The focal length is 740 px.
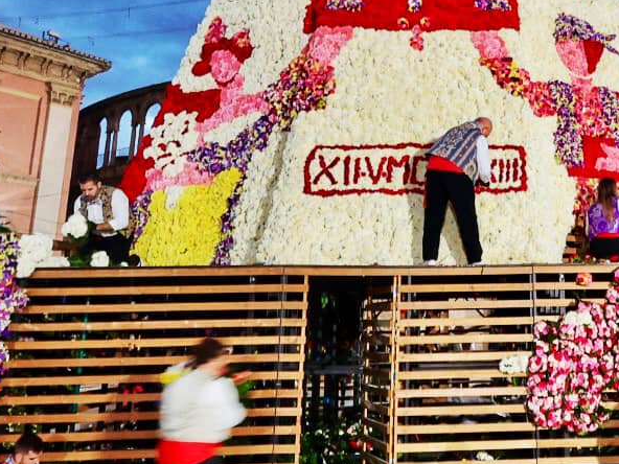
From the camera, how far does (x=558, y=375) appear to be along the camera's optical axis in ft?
22.7

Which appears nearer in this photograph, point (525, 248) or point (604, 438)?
point (604, 438)

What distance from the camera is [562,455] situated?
7.15 meters

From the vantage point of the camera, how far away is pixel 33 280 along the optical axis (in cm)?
835

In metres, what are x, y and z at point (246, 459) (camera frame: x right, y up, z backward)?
(-0.49, -2.12, -7.95)

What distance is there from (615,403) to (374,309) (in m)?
3.07

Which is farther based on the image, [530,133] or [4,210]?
[4,210]

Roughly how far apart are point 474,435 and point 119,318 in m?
3.74

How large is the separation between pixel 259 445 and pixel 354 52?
550 centimetres

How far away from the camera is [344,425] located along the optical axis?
11.0m

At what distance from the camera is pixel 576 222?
9.78 m

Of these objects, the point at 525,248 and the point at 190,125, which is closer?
the point at 525,248

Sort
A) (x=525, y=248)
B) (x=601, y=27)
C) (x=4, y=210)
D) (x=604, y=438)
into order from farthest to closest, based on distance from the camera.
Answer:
1. (x=4, y=210)
2. (x=601, y=27)
3. (x=525, y=248)
4. (x=604, y=438)

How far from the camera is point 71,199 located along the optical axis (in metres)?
35.3

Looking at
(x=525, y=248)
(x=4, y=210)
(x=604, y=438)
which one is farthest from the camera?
(x=4, y=210)

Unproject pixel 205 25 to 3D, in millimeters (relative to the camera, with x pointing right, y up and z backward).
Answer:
(-1658, 3491, -12960)

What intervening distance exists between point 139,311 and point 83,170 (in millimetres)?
33334

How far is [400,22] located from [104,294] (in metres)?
5.51

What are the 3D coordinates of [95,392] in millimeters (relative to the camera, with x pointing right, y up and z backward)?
(-1920, -1480, -8364)

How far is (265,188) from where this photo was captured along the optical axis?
10.9m

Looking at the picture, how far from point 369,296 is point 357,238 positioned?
0.84 meters

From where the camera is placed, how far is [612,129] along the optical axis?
10548mm

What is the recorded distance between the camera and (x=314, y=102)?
35.0 ft
